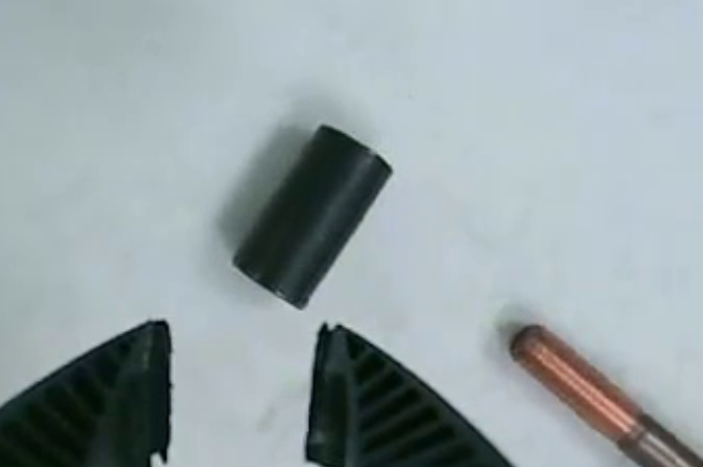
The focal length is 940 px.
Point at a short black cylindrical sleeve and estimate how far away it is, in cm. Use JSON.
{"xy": [313, 217], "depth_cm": 18.7}
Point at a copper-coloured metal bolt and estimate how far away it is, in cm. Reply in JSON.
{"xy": [670, 459], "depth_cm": 19.0}
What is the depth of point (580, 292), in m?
0.200
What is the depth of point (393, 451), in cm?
10.4
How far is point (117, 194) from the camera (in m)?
0.197
